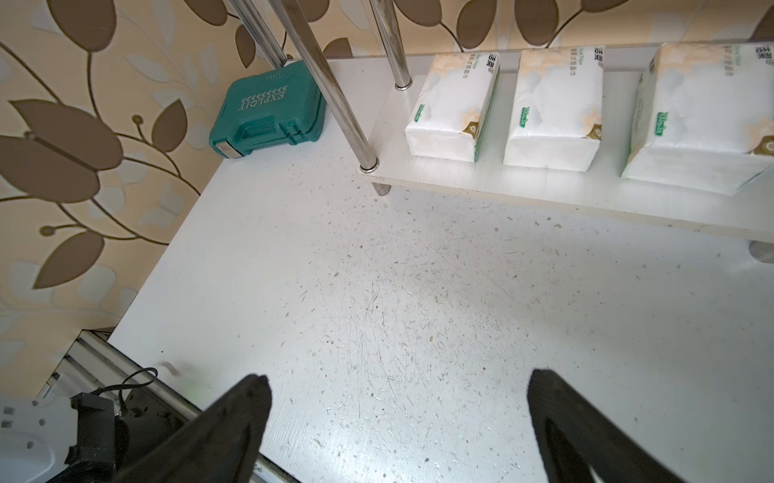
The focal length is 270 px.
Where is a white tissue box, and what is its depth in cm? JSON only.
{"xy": [554, 136], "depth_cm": 28.2}
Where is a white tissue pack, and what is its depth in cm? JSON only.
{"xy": [702, 126], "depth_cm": 23.9}
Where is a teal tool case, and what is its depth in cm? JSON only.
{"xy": [272, 111], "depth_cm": 54.8}
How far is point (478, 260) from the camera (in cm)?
37.3
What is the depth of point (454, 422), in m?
0.306
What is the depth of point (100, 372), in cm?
46.3
